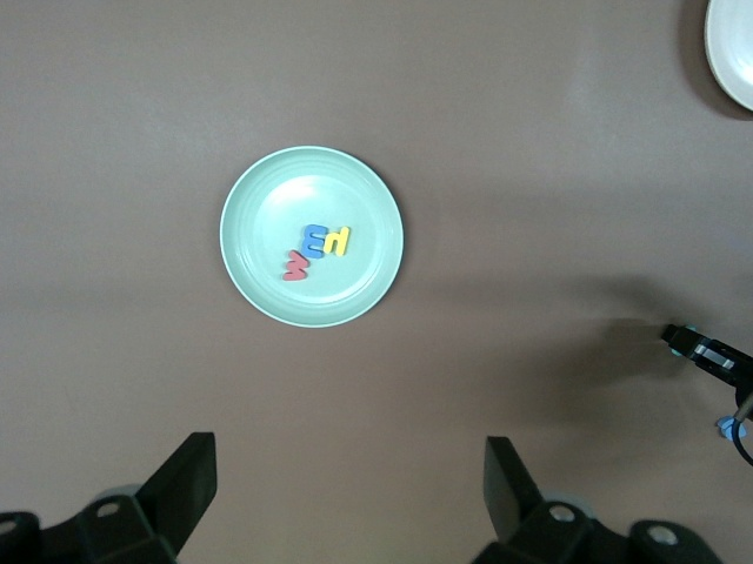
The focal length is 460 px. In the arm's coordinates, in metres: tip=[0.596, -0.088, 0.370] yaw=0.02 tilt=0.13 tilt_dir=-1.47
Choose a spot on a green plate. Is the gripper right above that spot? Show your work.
Green plate: at (266, 199)
Going straight down, the gripper lands at: (367, 271)
Gap right in the picture ≈ -0.109 m
Gap up in the picture ≈ 0.085 m
Picture right, in the arm's axes = (cos(yaw), sin(yaw)) = (cos(0.02), sin(0.02)) = (1.000, 0.020)
Picture up, in the arm's axes = (-sin(yaw), cos(yaw)) = (-0.020, 1.000)
Move = gap right * picture right + gap up * picture up = -0.109 * (1.000, 0.020) + 0.085 * (-0.020, 1.000) = (-0.111, 0.083) m
Goal = tip + move = (0.596, -0.088) + (-0.111, 0.083) = (0.485, -0.005) m
Distance to move = sqrt((-0.111)^2 + 0.083^2) = 0.139 m
Lined up (within 0.02 m)? 0.139 >= 0.02, so no
